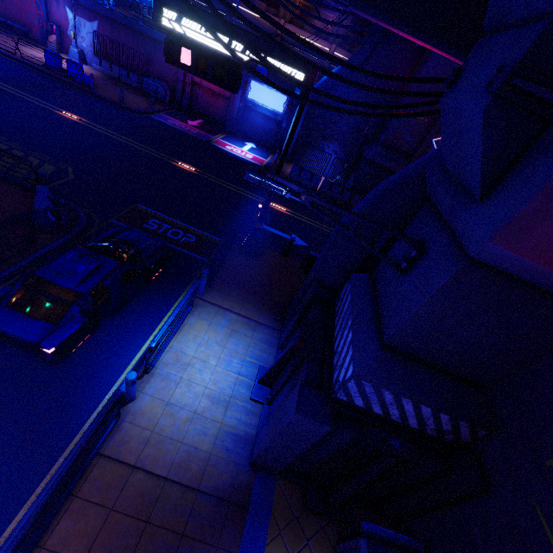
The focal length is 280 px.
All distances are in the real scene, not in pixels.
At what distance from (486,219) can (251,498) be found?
22.3 ft

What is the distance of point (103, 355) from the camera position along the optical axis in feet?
23.9

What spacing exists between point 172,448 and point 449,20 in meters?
10.6

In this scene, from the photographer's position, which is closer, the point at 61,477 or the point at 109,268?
the point at 61,477

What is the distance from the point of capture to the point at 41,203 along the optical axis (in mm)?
9031

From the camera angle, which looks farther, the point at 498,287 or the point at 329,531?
the point at 329,531

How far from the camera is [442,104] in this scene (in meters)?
4.05

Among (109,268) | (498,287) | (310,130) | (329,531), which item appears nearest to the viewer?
(498,287)

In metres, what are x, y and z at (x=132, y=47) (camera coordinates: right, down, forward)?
(-12.49, -19.91, 24.00)

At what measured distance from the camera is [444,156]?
14.5 ft

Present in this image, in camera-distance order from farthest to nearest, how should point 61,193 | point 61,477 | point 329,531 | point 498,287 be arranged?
point 61,193 → point 329,531 → point 61,477 → point 498,287

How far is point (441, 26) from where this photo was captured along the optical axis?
5492 mm

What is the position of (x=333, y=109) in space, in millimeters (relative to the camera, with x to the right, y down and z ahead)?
(1412, -4110, 6797)

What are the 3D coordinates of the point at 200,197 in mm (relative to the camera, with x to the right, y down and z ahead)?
(-4179, -4320, 15109)

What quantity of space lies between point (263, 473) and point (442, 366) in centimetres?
465

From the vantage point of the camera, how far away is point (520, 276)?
3445mm

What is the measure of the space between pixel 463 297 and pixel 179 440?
642 cm

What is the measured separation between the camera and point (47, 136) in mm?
14219

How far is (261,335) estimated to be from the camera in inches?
368

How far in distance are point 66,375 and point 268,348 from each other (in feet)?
17.6

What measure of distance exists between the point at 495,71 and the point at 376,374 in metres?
4.25

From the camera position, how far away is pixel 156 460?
590 cm
